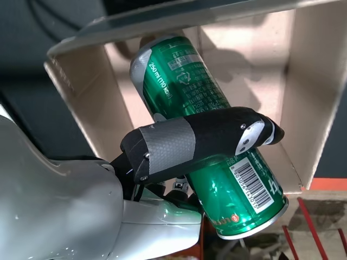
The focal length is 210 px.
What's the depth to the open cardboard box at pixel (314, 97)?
~7.9 inches
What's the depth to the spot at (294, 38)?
~8.7 inches
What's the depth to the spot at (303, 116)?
~9.0 inches
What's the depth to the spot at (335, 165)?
~13.9 inches
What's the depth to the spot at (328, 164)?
~13.9 inches
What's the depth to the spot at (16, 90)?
~11.9 inches
